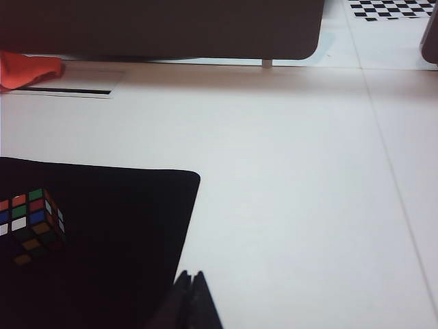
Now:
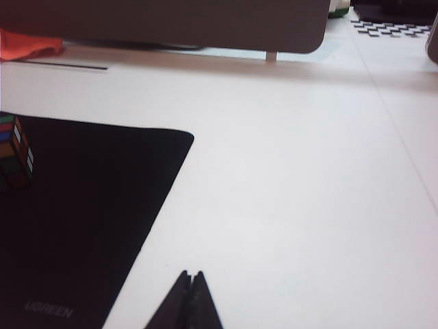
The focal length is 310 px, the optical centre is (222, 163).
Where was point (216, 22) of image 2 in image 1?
[210, 34]
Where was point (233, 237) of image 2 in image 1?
[241, 289]
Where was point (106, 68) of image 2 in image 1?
[109, 92]
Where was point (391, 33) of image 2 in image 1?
[389, 13]
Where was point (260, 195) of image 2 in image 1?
[262, 242]
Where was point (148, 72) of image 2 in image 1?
[149, 93]
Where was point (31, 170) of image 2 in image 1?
[63, 231]
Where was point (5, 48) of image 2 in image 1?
[7, 74]
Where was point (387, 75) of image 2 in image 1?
[381, 78]
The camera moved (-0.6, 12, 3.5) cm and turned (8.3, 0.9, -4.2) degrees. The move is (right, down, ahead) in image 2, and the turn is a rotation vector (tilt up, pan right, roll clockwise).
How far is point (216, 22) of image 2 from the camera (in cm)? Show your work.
In image 1: (210, 34)
Lens distortion: small
Corrected for the turn = (210, 34) rotated by (-8.3, -0.9, 4.2) degrees = (213, 83)
Disparity in y = 83 - 22 = 61 px
Pixels from centre = 83 - 163 = -80 px
Depth = (focal length * move down - pixels from centre * move ahead) / disparity = (310 * 12 - (-80) * 3.5) / 61 = (3720 - (-280)) / 61 = 4000 / 61 = 65.6 cm
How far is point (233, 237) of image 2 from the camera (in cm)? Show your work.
In image 1: (241, 289)
Lens distortion: small
Corrected for the turn = (241, 289) rotated by (-8.3, -0.9, 4.2) degrees = (226, 346)
Disparity in y = 346 - 237 = 109 px
Pixels from centre = 346 - 163 = 183 px
Depth = (focal length * move down - pixels from centre * move ahead) / disparity = (310 * 12 - 183 * 3.5) / 109 = (3720 - 640.5) / 109 = 3079.5 / 109 = 28.3 cm
